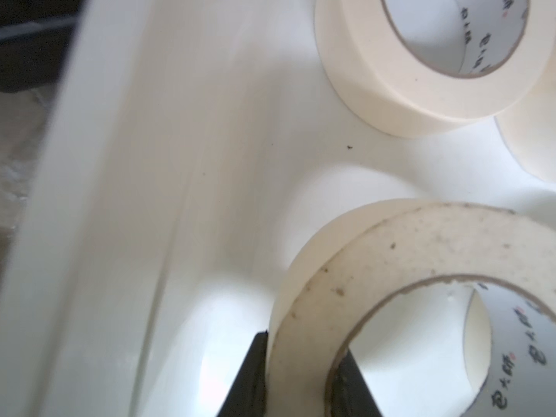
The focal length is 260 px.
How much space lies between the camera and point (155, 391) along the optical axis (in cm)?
13.2

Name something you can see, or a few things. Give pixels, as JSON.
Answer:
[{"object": "storage box", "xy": [213, 135]}]

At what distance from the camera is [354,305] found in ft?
0.22

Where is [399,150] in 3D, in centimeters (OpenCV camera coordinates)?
(7.1, -3.2, 14.5)

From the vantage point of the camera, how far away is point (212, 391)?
5.30 inches

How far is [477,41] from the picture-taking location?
0.14 m

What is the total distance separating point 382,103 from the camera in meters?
0.12

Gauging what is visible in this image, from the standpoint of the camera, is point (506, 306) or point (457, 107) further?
point (457, 107)

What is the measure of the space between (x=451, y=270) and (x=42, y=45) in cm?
14.9

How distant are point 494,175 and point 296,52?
0.464 ft

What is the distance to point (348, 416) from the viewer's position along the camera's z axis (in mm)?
61

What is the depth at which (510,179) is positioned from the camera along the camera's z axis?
0.506ft

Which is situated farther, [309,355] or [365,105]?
[365,105]

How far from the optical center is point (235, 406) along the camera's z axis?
65 mm

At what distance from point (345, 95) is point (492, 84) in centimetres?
6.8

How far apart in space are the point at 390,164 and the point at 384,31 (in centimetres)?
6.4

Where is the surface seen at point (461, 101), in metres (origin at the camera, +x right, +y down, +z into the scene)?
(0.083, -0.046, 0.109)
